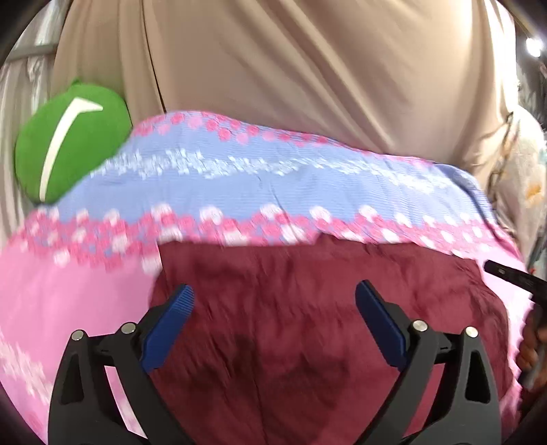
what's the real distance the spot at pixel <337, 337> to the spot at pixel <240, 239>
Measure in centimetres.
approximately 19.2 cm
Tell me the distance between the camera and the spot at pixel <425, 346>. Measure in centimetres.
approximately 5.2 cm
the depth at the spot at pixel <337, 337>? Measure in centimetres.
approximately 18.1 cm
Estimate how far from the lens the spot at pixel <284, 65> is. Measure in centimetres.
approximately 37.4 cm
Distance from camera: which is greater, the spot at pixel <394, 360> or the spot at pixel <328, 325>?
the spot at pixel <328, 325>
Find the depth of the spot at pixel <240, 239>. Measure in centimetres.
approximately 30.9 cm
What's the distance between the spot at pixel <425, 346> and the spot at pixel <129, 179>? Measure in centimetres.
approximately 47.5 cm
